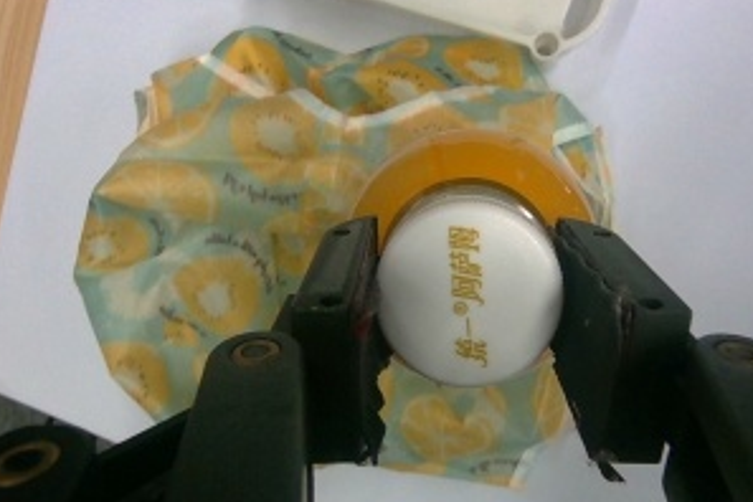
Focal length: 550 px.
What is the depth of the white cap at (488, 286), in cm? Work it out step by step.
Actual size ≈ 3.0 cm
Edge pixels: (381, 286), (561, 286)
Size in the image = 561 - 381 = 180 px
Distance = focal length * actual size / size in the image = 550 * 3.0 / 180 = 9.2 cm
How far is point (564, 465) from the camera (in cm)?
34.3
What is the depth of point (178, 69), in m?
0.293
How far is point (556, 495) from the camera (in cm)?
34.5
